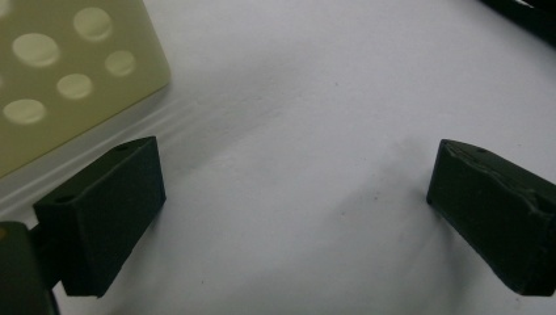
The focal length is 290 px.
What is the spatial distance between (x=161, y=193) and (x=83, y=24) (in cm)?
5.2

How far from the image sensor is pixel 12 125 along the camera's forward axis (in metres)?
0.085

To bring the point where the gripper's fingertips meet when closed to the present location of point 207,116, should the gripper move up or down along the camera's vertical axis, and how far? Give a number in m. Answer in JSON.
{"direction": "up", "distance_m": 0.018}

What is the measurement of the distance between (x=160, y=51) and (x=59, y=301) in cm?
8.3

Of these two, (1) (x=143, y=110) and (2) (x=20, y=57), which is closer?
(2) (x=20, y=57)

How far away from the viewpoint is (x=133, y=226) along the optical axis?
0.073m

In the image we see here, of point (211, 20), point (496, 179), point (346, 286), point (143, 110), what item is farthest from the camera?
point (211, 20)

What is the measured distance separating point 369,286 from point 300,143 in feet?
0.171

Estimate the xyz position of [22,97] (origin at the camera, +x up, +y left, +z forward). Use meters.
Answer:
(0.017, 0.073, 0.081)

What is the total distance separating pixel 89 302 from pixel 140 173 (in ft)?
0.122

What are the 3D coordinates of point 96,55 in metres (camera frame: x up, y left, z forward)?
(0.031, 0.055, 0.085)

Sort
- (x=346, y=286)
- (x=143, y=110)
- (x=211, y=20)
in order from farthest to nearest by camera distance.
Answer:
(x=211, y=20) > (x=143, y=110) > (x=346, y=286)

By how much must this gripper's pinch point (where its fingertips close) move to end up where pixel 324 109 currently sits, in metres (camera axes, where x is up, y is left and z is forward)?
(0.021, -0.008, 0.001)

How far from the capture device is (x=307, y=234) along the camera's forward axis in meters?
0.092

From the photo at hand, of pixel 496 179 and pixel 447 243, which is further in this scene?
pixel 447 243

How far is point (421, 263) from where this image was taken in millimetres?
89

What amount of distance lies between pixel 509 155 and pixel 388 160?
0.152 ft

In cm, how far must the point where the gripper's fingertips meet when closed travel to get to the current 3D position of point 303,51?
5.0

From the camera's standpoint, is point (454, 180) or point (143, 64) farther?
point (143, 64)

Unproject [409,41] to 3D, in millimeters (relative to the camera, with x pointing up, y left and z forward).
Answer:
(53, -60, 129)

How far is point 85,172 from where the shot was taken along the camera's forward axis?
0.066 metres

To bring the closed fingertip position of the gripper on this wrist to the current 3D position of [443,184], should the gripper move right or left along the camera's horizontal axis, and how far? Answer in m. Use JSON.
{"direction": "right", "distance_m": 0.037}

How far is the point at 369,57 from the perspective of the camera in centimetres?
12.4

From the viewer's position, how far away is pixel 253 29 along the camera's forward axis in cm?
12.9

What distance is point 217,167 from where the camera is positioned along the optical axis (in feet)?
0.332

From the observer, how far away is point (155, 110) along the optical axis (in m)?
0.110

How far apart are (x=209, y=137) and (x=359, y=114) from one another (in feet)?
0.193
